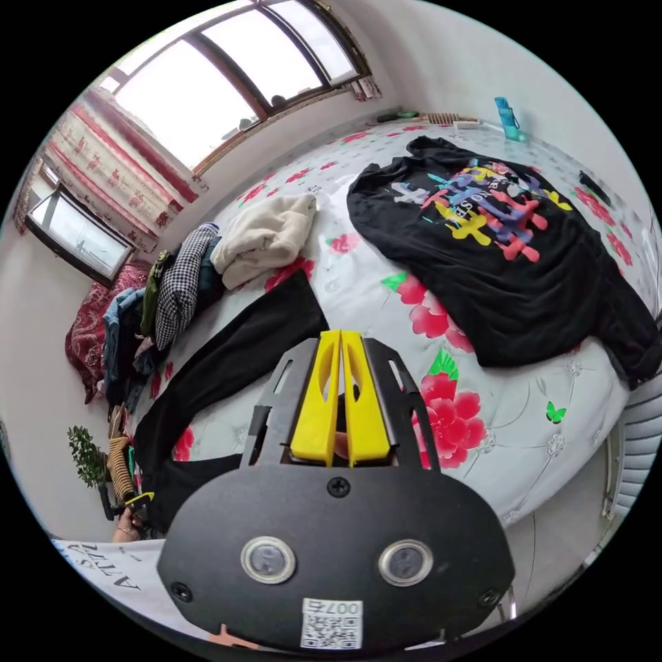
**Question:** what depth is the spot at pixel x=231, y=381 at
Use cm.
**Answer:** 40.2 cm

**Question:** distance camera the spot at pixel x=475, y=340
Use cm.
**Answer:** 23.8 cm

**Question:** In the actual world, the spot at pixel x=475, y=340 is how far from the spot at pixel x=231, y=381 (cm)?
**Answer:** 47.9 cm

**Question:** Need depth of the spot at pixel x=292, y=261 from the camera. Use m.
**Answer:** 0.480 m

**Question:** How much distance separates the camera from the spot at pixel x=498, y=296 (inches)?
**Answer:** 9.5 in

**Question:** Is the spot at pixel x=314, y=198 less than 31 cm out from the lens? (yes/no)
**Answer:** no

